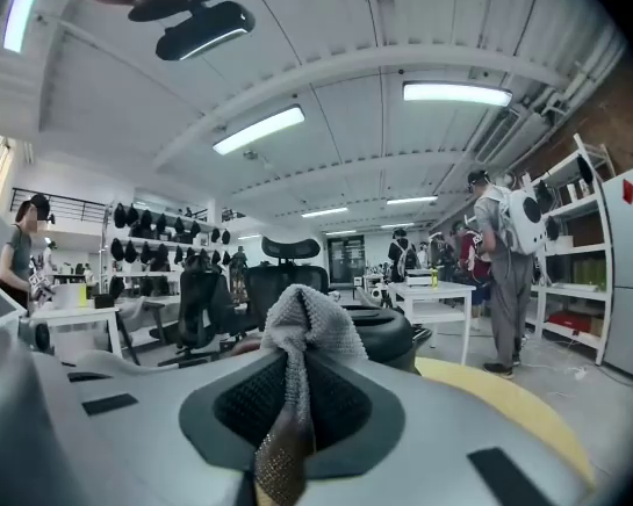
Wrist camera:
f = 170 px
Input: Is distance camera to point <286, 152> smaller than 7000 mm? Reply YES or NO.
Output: YES
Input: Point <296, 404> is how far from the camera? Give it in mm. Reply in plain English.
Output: The range from the camera to point <296, 404> is 90 mm.
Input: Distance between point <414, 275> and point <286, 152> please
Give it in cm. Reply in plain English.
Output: The 3D distance between point <414, 275> and point <286, 152> comes to 255.2 cm.
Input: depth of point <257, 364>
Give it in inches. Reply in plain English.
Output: Point <257, 364> is at a depth of 3.0 in.
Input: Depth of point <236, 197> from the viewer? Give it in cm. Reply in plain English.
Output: The z-distance from the camera to point <236, 197> is 377.0 cm.
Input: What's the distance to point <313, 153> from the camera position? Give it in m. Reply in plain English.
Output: Along the camera's viewing axis, point <313, 153> is 2.748 m out.
